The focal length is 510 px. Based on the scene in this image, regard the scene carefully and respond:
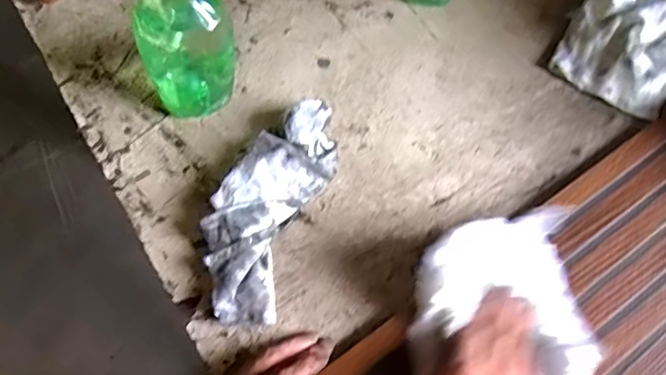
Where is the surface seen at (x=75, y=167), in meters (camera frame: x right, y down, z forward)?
(-0.706, -0.056, 1.404)

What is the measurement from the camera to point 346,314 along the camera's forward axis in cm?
50.2

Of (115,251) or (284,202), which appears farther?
(115,251)

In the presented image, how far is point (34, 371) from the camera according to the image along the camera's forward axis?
4.156ft

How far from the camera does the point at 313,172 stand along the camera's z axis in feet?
1.785

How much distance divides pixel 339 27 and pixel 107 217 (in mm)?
931

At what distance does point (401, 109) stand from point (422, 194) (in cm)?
10.9

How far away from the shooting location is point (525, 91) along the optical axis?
60.3 centimetres

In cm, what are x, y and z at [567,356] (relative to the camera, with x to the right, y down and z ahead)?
(20.2, 14.5, 44.1)

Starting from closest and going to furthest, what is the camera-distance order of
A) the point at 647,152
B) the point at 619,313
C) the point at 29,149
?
1. the point at 619,313
2. the point at 647,152
3. the point at 29,149

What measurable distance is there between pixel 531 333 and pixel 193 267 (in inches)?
13.05

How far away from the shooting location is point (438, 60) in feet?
2.038

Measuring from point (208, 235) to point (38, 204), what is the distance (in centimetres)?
111.1

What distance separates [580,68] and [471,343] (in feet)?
1.192

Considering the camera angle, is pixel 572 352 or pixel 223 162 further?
pixel 223 162

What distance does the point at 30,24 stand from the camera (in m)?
0.662

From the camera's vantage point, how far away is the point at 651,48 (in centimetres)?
61.2

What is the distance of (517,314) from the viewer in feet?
1.537

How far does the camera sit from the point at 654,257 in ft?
1.665

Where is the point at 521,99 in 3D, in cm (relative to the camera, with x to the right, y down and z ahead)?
(22.1, -10.4, 60.0)

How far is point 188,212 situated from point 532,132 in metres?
0.394

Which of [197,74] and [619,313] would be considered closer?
[619,313]

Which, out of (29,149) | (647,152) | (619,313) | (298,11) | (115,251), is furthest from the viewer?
(29,149)
